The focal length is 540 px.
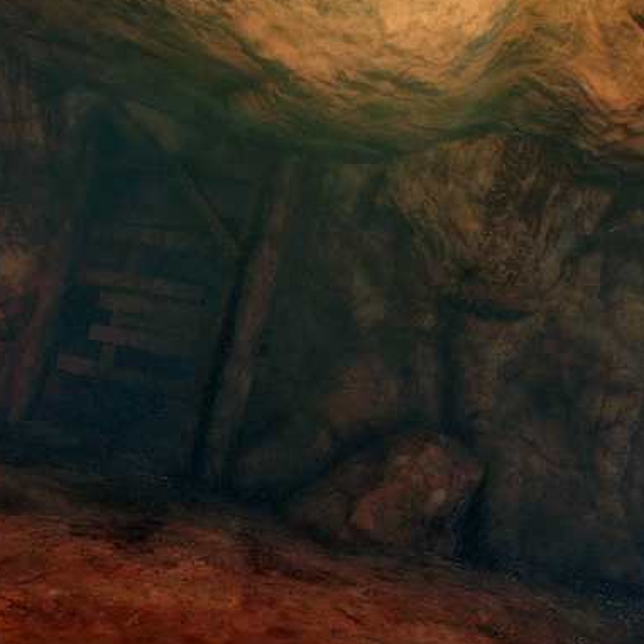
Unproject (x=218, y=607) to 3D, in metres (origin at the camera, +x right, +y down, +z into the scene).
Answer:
(-0.59, 1.66, 3.02)

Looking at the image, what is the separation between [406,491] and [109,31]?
546cm

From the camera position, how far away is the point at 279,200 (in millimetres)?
7254

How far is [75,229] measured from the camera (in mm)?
8739

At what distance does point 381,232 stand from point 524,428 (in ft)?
11.8

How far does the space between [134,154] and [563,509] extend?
27.6ft

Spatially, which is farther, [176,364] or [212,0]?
[176,364]

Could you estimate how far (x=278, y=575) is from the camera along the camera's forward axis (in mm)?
3790

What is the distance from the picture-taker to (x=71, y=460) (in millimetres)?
6506

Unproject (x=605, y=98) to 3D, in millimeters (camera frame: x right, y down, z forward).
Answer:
(2528, -1939, 4817)

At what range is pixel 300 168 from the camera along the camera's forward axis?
7.39 meters

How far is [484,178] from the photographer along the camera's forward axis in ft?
21.5

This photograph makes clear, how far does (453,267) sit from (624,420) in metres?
3.42

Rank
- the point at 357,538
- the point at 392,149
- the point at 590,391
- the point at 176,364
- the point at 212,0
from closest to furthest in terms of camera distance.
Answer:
the point at 212,0
the point at 357,538
the point at 392,149
the point at 590,391
the point at 176,364

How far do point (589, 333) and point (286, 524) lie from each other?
4.93 metres

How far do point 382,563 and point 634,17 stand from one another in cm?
490

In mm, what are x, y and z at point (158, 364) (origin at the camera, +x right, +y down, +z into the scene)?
(-2810, 817, 9865)

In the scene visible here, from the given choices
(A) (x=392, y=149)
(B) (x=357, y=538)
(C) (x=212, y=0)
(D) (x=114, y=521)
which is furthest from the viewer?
(A) (x=392, y=149)

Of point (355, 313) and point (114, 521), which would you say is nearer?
point (114, 521)

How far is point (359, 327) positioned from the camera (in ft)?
27.6

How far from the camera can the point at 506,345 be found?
7.58 meters

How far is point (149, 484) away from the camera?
590 cm

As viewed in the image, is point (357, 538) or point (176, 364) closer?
point (357, 538)
